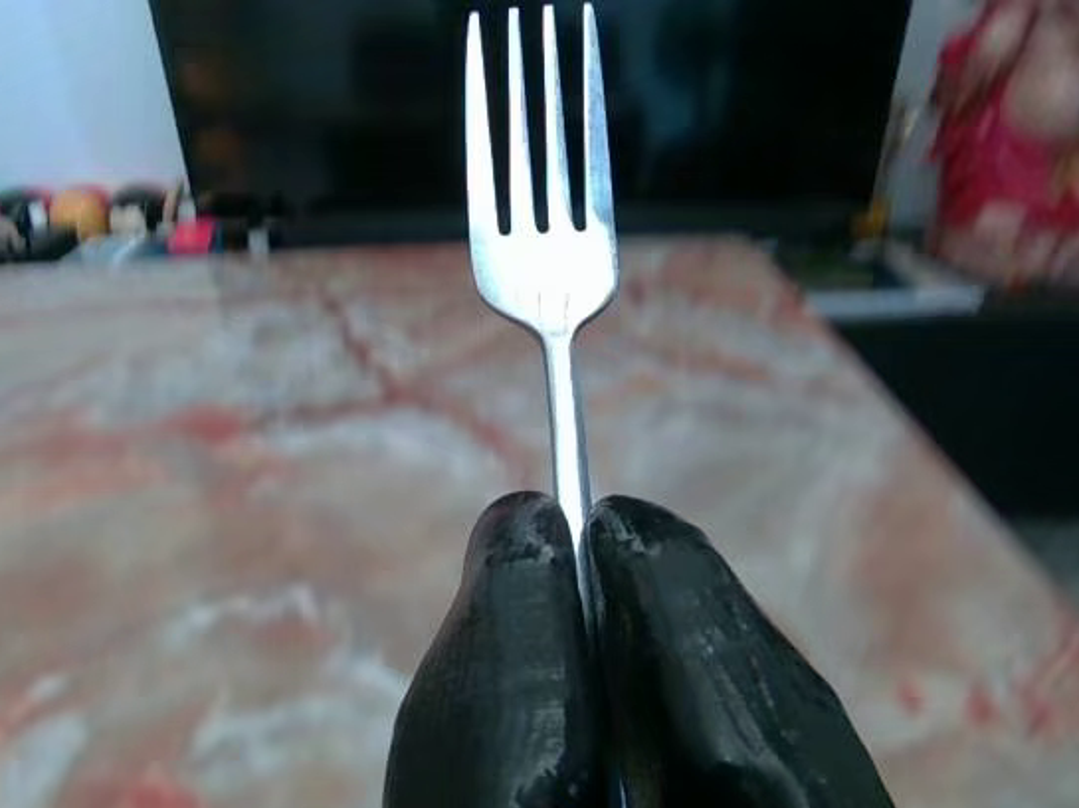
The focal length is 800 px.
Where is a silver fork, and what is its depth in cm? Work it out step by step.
Location: (547, 278)
Opposite edges: (492, 306), (613, 296)
Size in the image = sqrt((613 - 492)^2 + (306 - 296)^2) = 121 px
Physical size ≈ 1.9 cm
Distance from the camera = focal length * physical size / size in the image = 800 * 1.9 / 121 = 12.6 cm
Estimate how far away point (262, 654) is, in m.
0.315
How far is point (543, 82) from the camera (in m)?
0.144
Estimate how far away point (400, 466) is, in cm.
43.3
